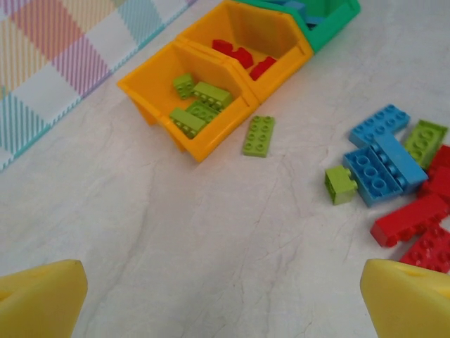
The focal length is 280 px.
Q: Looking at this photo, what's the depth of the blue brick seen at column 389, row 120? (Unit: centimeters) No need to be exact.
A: I'd say 33cm.
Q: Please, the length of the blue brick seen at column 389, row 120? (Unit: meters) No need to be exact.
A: close to 0.07m
